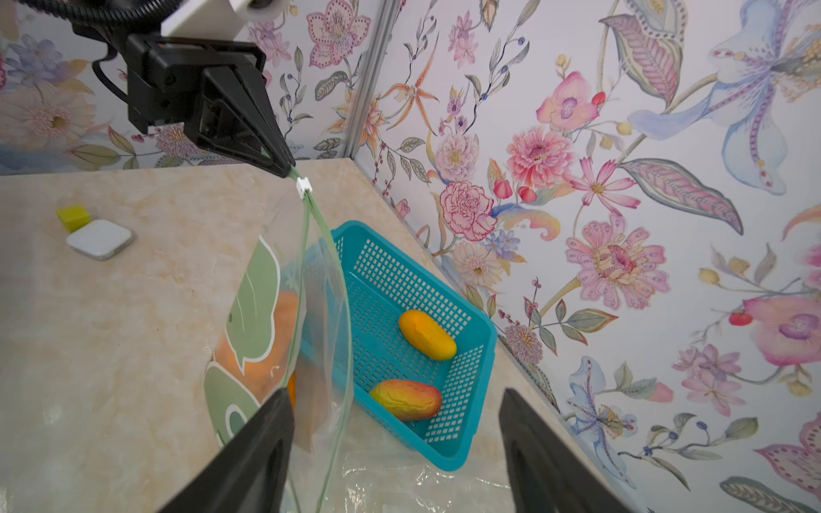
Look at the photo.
L/R offset to the yellow mango at (x=423, y=332) from the tips in m? Just the number. Positive means right. Answer: 0.038
What's the forward offset of the yellow mango at (x=423, y=332) from the fingertips along the tool axis in m? Just the number. Answer: 0.347
